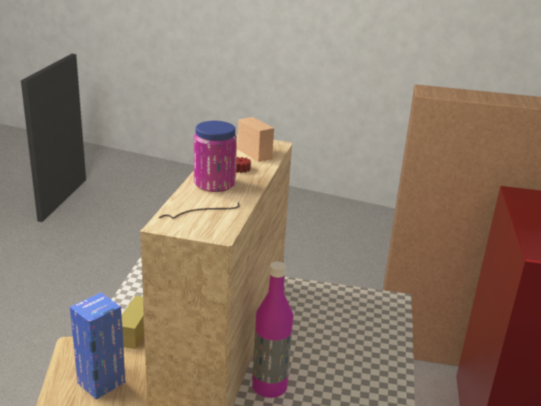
depth reading for the jar at (214,155) ... 1.27 m.
depth reading for the bottle at (272,337) ... 1.31 m.
depth reading for the box at (255,139) ... 1.45 m.
